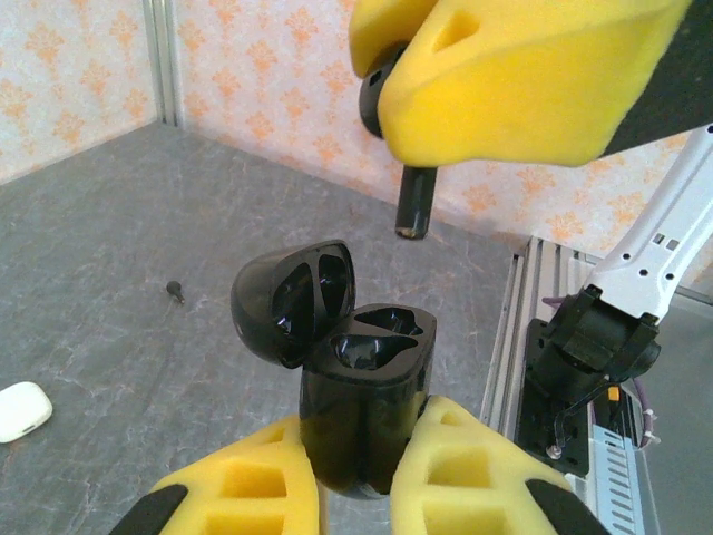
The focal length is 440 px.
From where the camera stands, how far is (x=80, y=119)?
2.332ft

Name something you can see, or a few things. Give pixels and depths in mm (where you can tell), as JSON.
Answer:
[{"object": "black earbud", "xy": [412, 201]}, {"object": "black case", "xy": [368, 385], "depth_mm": 68}, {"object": "lid", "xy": [291, 301], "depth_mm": 79}]

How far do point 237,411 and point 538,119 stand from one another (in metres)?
0.401

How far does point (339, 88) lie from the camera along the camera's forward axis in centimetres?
72.7

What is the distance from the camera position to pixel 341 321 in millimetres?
94

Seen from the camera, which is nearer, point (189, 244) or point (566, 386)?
point (566, 386)

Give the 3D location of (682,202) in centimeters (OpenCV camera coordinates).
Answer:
(25.7, -5.1, 33.6)

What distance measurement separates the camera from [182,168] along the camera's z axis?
72.2 cm

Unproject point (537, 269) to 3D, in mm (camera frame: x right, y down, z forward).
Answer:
(283, 1, 663)

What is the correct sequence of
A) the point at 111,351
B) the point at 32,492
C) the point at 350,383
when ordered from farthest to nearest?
the point at 111,351
the point at 32,492
the point at 350,383

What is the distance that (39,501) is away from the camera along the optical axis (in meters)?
0.328

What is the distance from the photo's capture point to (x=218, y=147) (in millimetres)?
798

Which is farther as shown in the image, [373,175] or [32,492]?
[373,175]

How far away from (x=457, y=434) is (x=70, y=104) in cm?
81.8

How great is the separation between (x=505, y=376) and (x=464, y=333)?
2.68 inches

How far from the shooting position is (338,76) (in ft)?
2.351

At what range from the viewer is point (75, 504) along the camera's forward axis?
330 mm

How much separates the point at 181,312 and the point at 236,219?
0.644ft
